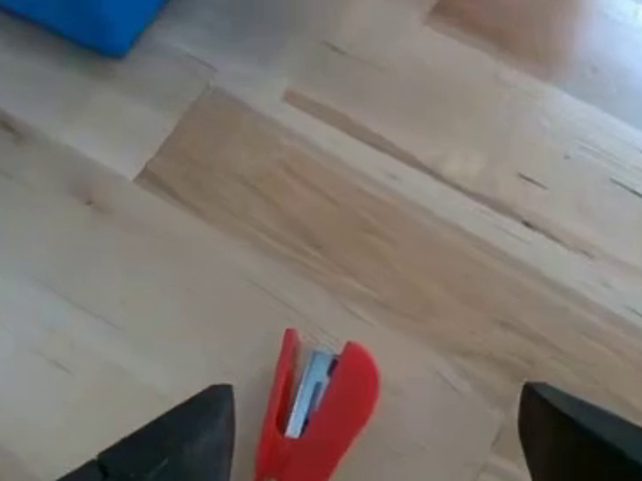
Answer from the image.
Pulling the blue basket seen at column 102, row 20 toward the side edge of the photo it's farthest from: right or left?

right

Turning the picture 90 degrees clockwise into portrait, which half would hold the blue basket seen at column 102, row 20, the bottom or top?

top

